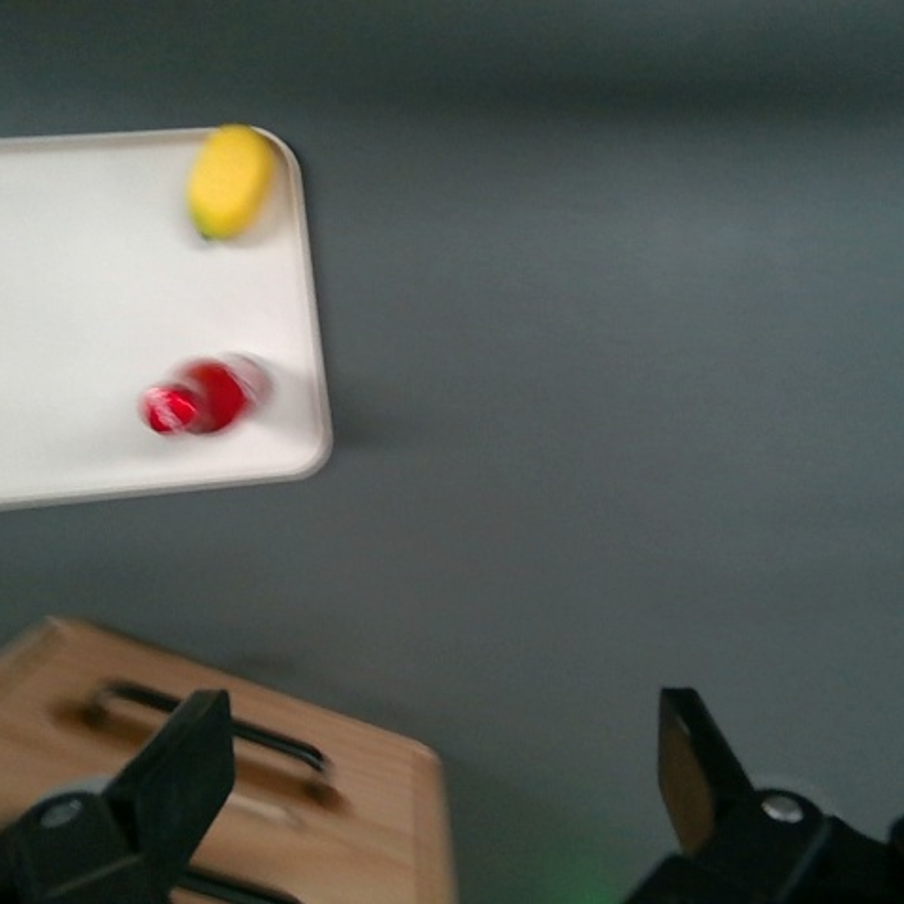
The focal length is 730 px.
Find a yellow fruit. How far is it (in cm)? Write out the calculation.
Location: (234, 168)
Opposite edges: (206, 235), (252, 128)
Size in the image = √((252 - 206)² + (235 - 128)²) = 116 px
Actual size ≈ 8.3 cm
Distance = focal length × actual size / size in the image = 730 × 8.3 / 116 = 52.2 cm
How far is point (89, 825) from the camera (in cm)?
9.3
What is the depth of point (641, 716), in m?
0.662
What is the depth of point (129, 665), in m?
0.551
